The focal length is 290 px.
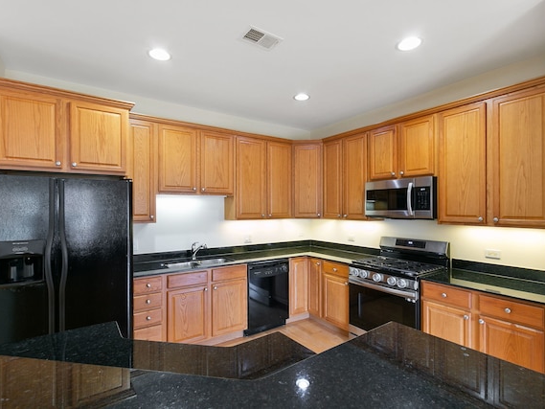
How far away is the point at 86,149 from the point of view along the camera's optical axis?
8.03ft

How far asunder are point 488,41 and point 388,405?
255 cm

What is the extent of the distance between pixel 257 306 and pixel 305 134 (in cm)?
272

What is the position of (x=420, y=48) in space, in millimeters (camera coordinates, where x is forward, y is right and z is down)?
(2188, 1126, -1190)

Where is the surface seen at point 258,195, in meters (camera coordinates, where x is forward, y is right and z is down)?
(3.81, -0.18, -0.11)

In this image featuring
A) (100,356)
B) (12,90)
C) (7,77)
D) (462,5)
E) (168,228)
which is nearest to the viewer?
(100,356)

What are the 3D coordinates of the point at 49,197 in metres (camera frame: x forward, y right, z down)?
(2.13, -1.60, -0.05)

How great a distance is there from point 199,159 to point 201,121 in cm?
63

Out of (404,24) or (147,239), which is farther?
(147,239)

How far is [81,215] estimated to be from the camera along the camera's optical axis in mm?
2237

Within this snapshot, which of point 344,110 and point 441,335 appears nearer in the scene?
point 441,335

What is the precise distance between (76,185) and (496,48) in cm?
337

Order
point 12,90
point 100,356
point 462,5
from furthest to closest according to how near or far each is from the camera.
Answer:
point 12,90
point 462,5
point 100,356

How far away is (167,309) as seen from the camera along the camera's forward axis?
2.92 meters

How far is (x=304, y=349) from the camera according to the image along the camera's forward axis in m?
1.08

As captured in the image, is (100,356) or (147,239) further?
(147,239)

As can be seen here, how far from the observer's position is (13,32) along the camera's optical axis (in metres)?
2.05

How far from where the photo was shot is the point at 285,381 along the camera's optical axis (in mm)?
798

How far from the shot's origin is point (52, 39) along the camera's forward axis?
2.13 meters

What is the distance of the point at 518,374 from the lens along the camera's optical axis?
838 mm

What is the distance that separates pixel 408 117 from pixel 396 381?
9.19 ft

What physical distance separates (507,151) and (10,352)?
320 centimetres

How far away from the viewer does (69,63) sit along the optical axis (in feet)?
8.16
